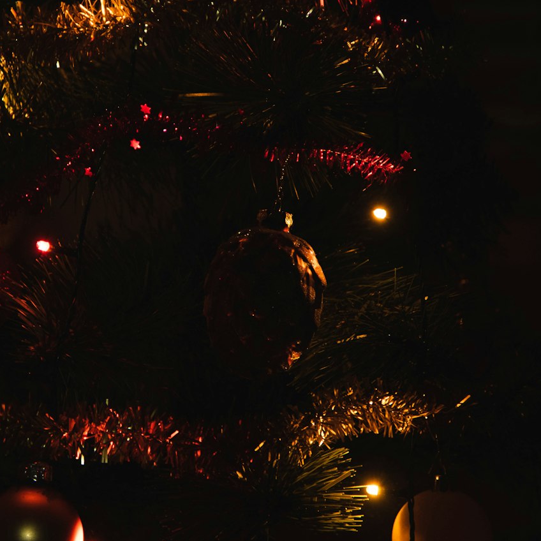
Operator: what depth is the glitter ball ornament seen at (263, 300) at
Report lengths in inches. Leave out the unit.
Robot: 23
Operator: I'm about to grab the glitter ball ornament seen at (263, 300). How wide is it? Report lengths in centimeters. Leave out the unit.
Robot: 6
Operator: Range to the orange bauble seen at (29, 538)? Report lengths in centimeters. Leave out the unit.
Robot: 62
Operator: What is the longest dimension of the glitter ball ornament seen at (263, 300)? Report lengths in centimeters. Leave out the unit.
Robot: 9
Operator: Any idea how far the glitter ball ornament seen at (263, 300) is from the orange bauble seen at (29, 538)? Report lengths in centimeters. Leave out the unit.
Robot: 19
